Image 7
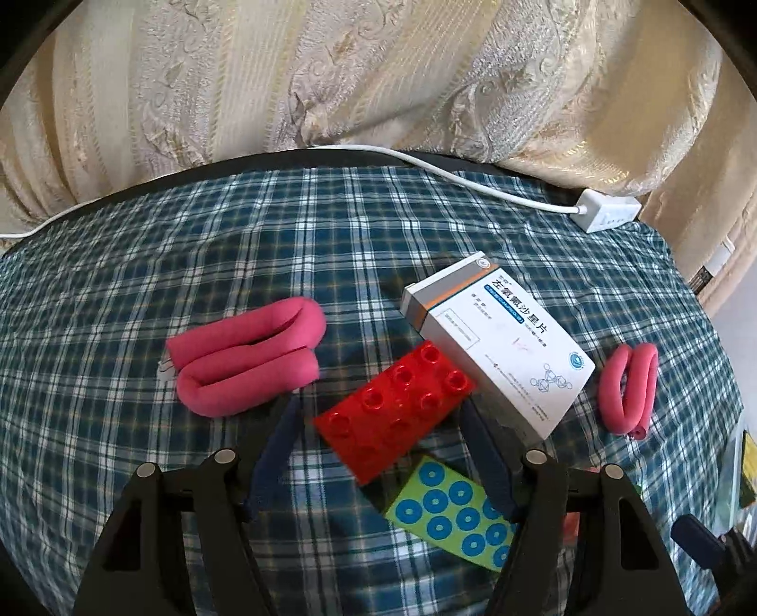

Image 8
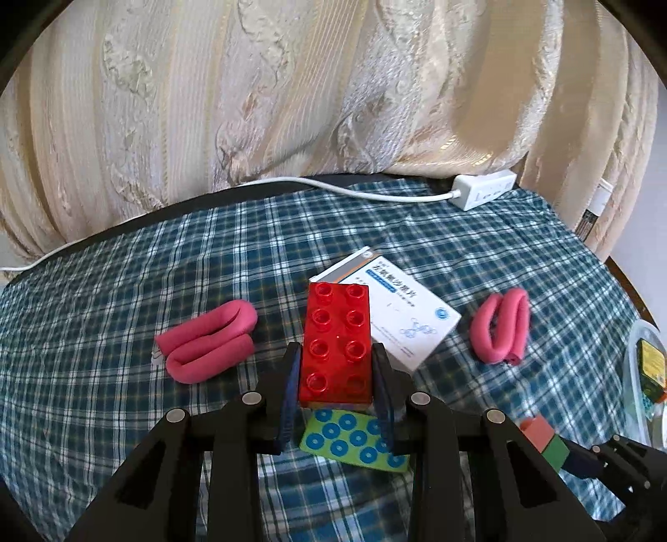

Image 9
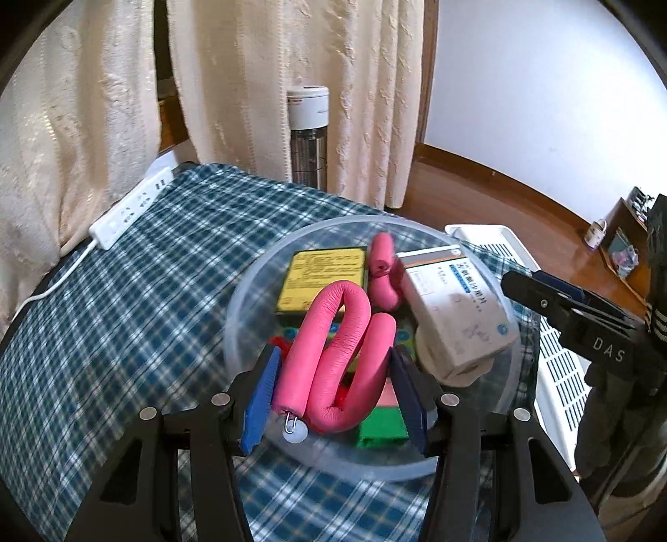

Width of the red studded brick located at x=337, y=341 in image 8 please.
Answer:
approximately 31 mm
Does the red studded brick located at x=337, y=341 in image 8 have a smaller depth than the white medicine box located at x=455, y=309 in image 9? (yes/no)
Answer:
yes
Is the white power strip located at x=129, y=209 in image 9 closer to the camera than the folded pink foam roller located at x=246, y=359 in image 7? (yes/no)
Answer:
no
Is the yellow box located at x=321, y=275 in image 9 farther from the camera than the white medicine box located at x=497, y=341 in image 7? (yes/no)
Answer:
yes
